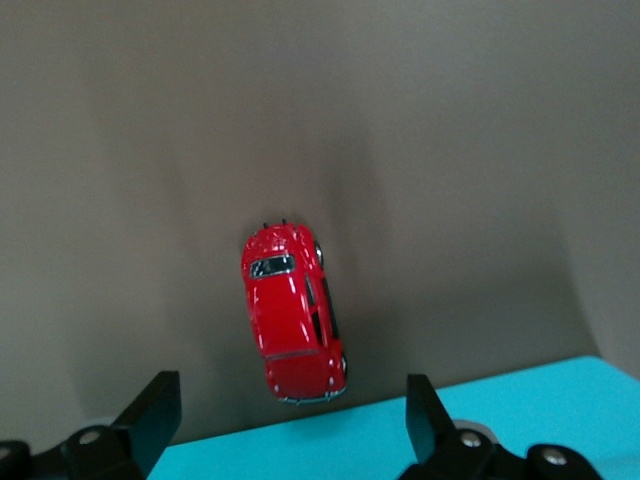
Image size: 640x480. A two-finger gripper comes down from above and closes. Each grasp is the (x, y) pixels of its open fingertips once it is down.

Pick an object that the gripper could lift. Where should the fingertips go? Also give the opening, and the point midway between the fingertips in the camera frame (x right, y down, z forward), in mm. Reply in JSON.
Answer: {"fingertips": [[241, 323], [349, 304]], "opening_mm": 62, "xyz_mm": [-15, 40, 213]}

